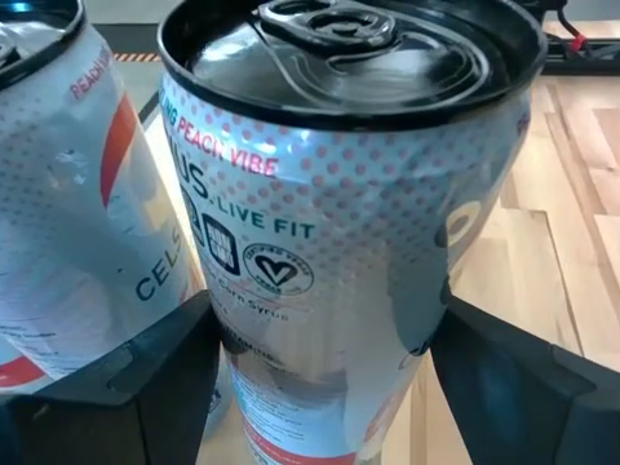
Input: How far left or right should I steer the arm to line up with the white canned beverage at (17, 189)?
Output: 5.8cm to the left
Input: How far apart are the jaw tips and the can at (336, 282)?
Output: 4.5cm
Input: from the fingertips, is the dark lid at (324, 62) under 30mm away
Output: nope
